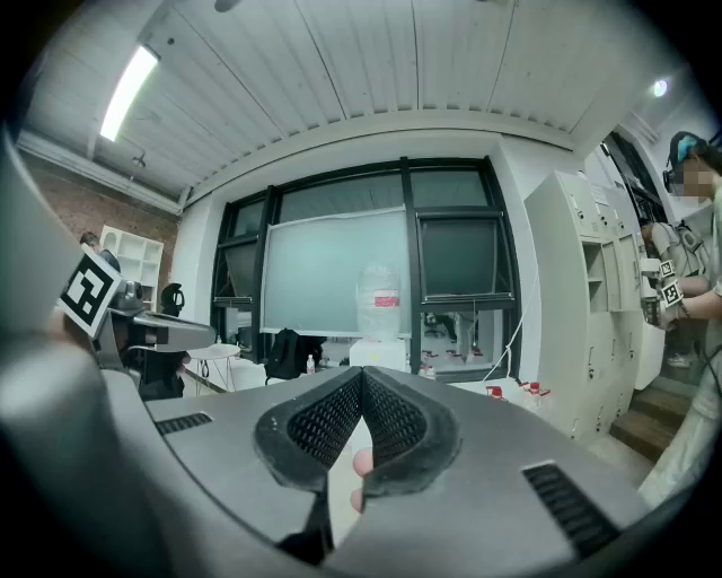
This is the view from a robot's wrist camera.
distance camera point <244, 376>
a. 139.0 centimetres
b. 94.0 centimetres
a
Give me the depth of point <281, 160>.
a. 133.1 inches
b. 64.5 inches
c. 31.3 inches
b
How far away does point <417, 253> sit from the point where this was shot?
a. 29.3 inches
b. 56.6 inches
b
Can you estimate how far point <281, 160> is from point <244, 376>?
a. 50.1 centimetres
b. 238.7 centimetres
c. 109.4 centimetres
b
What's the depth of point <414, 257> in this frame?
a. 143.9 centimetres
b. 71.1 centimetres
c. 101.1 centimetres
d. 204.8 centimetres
a
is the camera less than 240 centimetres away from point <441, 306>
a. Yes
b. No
a
